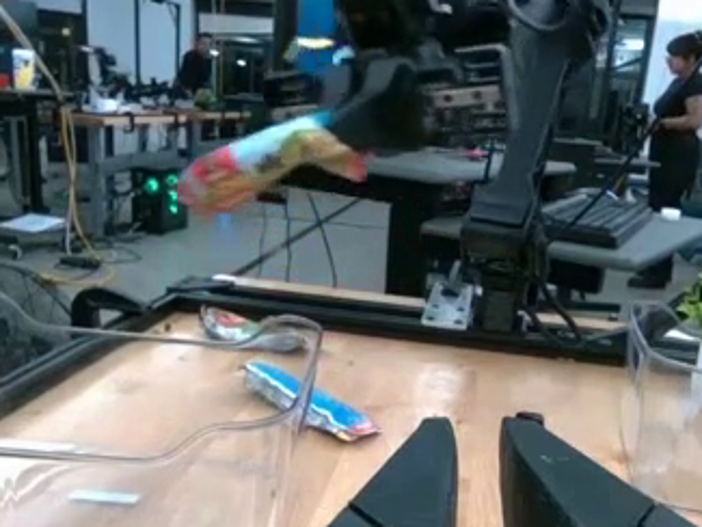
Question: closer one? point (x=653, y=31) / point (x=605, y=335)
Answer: point (x=605, y=335)

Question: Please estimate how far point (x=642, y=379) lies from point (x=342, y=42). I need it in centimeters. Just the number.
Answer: 32.0

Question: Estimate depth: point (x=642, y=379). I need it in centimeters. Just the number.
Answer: 48.9

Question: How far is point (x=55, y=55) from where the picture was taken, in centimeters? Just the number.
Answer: 442.2

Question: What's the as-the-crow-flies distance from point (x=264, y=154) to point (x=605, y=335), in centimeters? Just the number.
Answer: 53.1

